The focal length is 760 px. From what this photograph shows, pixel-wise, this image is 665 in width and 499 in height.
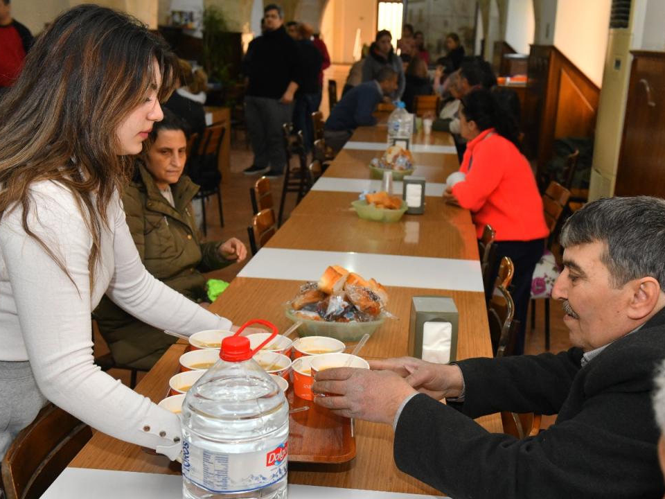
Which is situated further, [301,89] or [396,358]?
[301,89]

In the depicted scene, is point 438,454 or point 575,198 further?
point 575,198

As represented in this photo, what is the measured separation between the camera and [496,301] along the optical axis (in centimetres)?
239

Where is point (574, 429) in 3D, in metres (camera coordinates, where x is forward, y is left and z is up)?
(1.17, -0.37, -0.28)

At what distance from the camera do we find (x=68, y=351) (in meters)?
1.33

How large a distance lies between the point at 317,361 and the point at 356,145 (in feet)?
14.9

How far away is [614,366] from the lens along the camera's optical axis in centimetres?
116

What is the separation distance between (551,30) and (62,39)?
28.4 ft

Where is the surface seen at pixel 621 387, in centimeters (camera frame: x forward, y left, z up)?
(116, -44, -21)

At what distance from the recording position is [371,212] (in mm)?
3455

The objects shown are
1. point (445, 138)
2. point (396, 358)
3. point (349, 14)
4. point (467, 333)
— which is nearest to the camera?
point (396, 358)

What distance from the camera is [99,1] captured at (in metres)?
7.52

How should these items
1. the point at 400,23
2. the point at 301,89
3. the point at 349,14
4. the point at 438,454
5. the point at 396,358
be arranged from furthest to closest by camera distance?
the point at 349,14
the point at 400,23
the point at 301,89
the point at 396,358
the point at 438,454

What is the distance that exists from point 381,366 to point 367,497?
38cm

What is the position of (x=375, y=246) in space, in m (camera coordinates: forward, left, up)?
(3.06, -0.17, 0.01)

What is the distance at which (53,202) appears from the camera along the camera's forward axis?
1.38 m

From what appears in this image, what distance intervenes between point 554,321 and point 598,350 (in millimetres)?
3311

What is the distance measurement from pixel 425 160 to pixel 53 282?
14.0ft

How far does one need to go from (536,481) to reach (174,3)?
1214 centimetres

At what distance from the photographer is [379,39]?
9455mm

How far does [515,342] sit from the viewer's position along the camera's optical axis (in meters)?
2.24

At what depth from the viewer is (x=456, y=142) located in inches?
281
